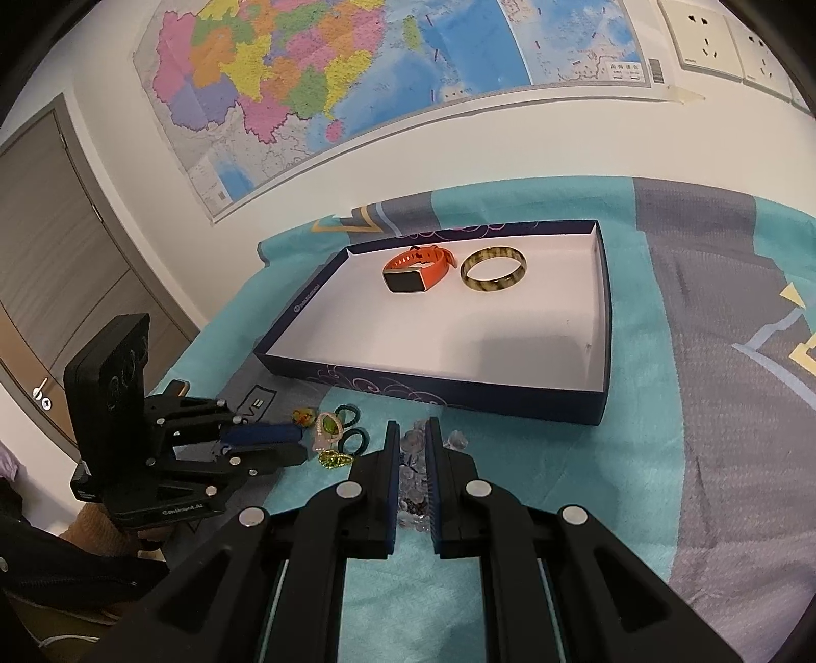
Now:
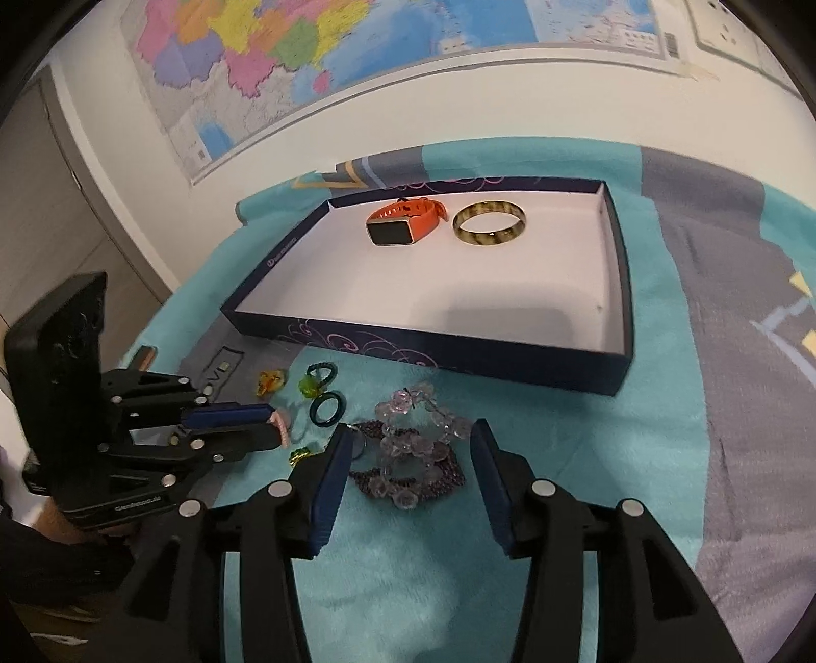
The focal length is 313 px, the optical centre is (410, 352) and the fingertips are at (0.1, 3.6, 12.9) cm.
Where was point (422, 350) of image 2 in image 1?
[434, 392]
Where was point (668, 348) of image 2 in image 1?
[650, 378]
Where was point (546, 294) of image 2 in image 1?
[541, 335]
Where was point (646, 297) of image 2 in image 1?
[632, 332]
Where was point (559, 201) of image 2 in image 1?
[556, 243]
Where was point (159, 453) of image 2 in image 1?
[200, 467]
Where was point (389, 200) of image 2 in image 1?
[403, 247]
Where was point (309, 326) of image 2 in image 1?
[336, 371]
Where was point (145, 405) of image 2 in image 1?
[186, 425]
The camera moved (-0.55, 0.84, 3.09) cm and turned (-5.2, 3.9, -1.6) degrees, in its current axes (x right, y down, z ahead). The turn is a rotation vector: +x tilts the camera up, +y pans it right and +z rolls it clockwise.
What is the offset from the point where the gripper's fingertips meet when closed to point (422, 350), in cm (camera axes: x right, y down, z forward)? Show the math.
Same point in image 1: (434, 392)
Lens distortion: small
With the camera's turn undone = (434, 392) rotated by (5.2, -3.9, 1.6) degrees = (412, 364)
Shift in y = 364 - 350 = 14 px
Pixels from centre = 364 - 352 = 12 px
Depth = (focal length * move down - pixels from centre * move ahead) / shift = (313 * 0.84 - 12 * 3.09) / 14 = (262.92 - 37.08) / 14 = 225.84 / 14 = 16.1 cm
Right of the camera = (x - centre x) * depth / focal length = (422 - 410) * 16.1 / 313 = 0.6 cm
Down from the camera = (y - centre y) * depth / focal length = (350 - 352) * 16.1 / 313 = -0.1 cm
Offset = (right, down, depth) - fingertips = (0.6, -0.1, 16.1) - (0.1, 3.6, 12.9) = (0.5, -3.7, 3.2) cm
If I closed now, would that point be between the fingertips? no
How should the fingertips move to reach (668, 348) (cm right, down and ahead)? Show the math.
Same point in image 1: (650, 378)
Lens distortion: too large to triangulate
Depth by eye: about 12.7 cm
Right of the camera: about 14.0 cm
Down from the camera: about -0.2 cm
Offset = (right, down, depth) - fingertips = (14.0, -0.2, 12.7) - (0.1, 3.6, 12.9) = (13.9, -3.8, -0.2) cm
If I closed now, would that point be between the fingertips? no
